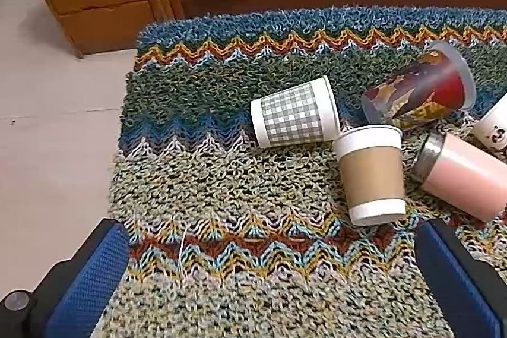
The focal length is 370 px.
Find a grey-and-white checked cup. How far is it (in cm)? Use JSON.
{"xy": [295, 113], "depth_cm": 36.2}
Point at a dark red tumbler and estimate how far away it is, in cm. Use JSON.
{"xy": [421, 92], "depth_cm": 35.9}
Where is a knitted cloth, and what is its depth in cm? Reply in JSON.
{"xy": [267, 318], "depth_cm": 31.0}
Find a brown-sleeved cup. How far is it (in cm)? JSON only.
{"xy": [371, 174], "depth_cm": 31.8}
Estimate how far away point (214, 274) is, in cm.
33.8
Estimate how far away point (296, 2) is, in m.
1.39
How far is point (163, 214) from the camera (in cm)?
37.1
